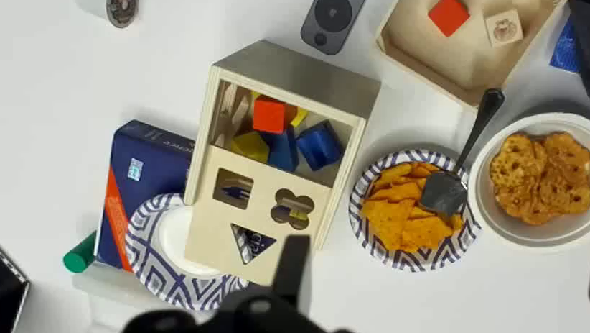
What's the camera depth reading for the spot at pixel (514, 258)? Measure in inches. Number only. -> 23.5
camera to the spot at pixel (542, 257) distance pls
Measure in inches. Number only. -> 23.1
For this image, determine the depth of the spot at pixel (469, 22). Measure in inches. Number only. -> 20.4
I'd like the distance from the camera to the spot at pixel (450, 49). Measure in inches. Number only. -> 21.0
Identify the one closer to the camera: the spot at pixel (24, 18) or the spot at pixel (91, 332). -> spot at pixel (24, 18)
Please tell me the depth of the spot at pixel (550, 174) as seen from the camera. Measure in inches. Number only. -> 20.3
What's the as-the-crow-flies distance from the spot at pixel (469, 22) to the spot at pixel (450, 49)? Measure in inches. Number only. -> 1.3
